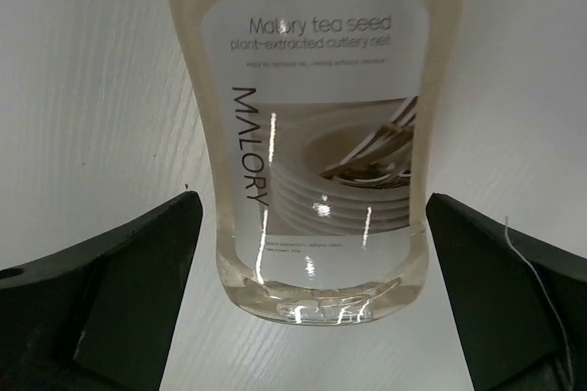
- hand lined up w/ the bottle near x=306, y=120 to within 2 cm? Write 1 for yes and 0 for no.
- 0
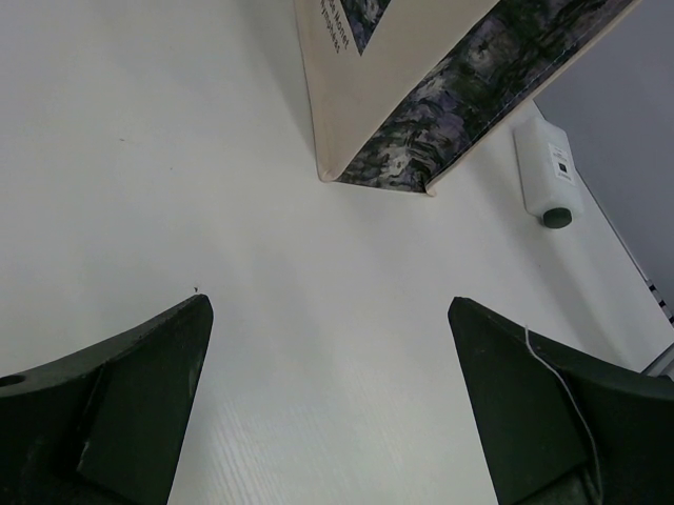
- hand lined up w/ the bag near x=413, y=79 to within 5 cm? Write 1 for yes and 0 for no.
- 0
